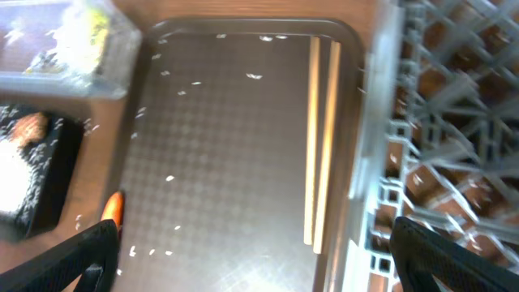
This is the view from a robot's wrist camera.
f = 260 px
how much left or right till im lined up with the wooden chopstick at (336, 45)
0.091 meters right
Teleop check — nudging the hand 0.2 meters forward, would it still be short of the wooden chopstick at (336, 45)? (Y/N)
Y
you need to point at the wooden chopstick at (336, 45) - up or down in your camera picture?
up
